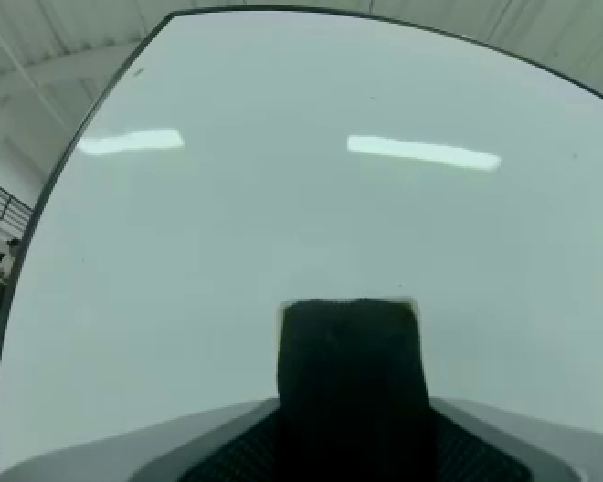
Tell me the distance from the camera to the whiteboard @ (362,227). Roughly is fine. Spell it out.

ten inches

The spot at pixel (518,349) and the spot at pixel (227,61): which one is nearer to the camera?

the spot at pixel (518,349)

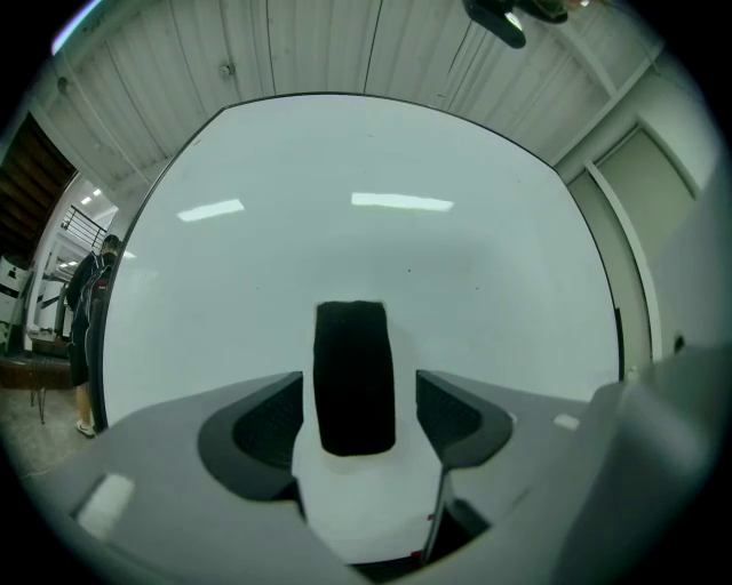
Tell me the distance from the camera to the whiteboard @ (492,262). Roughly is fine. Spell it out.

seven inches

